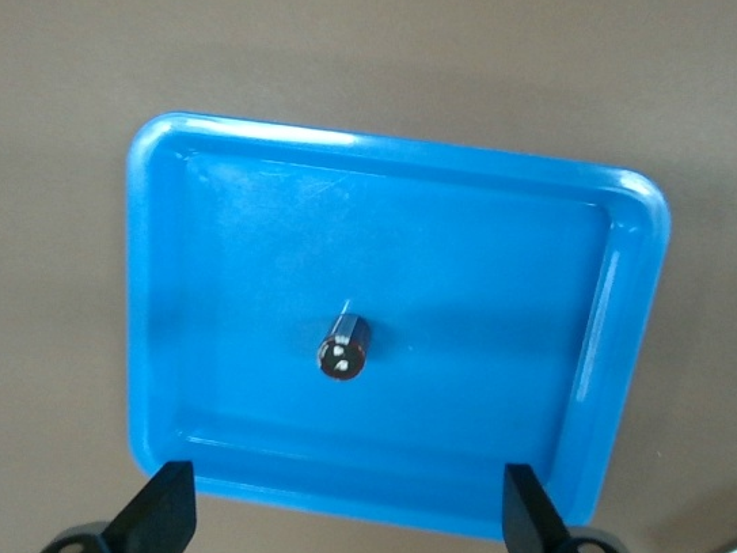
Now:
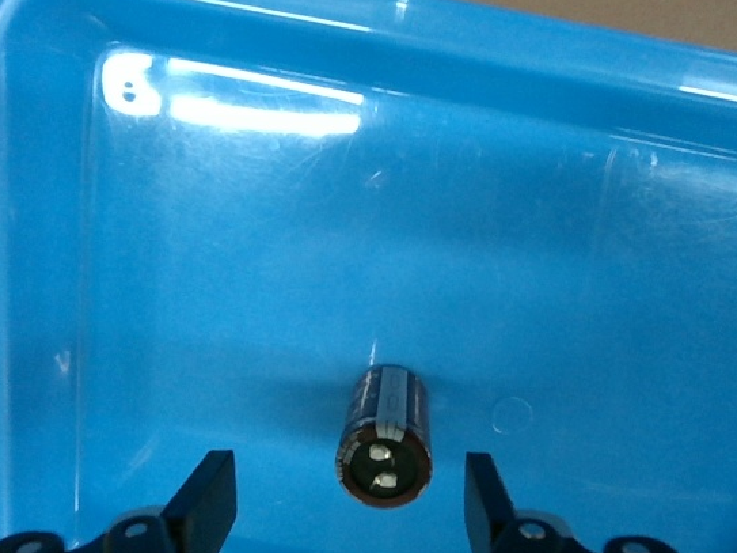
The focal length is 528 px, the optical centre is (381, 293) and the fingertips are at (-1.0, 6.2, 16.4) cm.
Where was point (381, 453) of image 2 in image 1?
[339, 351]
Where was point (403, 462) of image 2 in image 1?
[350, 355]
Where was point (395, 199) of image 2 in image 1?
[347, 225]
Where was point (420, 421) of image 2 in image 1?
[360, 337]
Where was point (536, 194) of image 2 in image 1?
[428, 219]
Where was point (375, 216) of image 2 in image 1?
[337, 235]
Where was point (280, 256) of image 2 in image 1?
[286, 258]
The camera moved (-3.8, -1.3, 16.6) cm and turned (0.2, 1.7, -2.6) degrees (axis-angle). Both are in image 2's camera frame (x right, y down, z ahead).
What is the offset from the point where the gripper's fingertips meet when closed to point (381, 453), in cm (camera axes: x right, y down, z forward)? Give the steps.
Same point in image 1: (339, 351)
Lens distortion: small
With the camera's turn undone = (339, 351) rotated by (-0.2, -1.7, 2.6) degrees = (321, 351)
Disparity in y = 351 - 453 = -102 px
Pixels from centre = 351 - 293 = 58 px
Depth = (focal length * move down - pixels from centre * move ahead) / disparity = (528 * (-1.3) - 58 * 16.6) / (-102) = (-686.4 - 962.8) / (-102) = -1649.2 / (-102) = 16.2 cm
Right of the camera = (x - centre x) * depth / focal length = (381 - 381) * 16.2 / 528 = 0.0 cm
Down from the camera = (y - centre y) * depth / focal length = (453 - 293) * 16.2 / 528 = 4.9 cm
From the fingertips = (right, down, depth) - fingertips = (0.0, 4.9, 16.2) - (-1.0, 6.2, 16.4) = (1.0, -1.3, -0.2) cm
Would closing now pinch that exact spot? maybe
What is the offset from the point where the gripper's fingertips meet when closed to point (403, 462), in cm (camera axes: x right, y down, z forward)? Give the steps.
Same point in image 1: (350, 355)
Lens distortion: small
With the camera's turn undone = (350, 355) rotated by (-0.2, -1.7, 2.6) degrees = (331, 355)
Disparity in y = 355 - 462 = -107 px
Pixels from centre = 355 - 293 = 62 px
Depth = (focal length * move down - pixels from centre * move ahead) / disparity = (528 * (-1.3) - 62 * 16.6) / (-107) = (-686.4 - 1029.2) / (-107) = -1715.6 / (-107) = 16.0 cm
Right of the camera = (x - centre x) * depth / focal length = (403 - 381) * 16.0 / 528 = 0.7 cm
Down from the camera = (y - centre y) * depth / focal length = (462 - 293) * 16.0 / 528 = 5.1 cm
From the fingertips = (right, down, depth) - fingertips = (0.7, 5.1, 16.0) - (-1.0, 6.2, 16.4) = (1.7, -1.1, -0.4) cm
Would closing now pinch that exact spot? maybe
